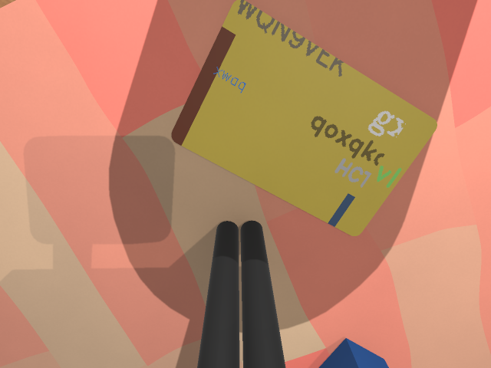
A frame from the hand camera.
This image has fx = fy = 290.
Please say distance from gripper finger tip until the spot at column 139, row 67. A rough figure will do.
0.07 m

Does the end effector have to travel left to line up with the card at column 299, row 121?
No

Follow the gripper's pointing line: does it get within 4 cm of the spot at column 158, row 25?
No

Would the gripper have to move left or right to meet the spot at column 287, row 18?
Right

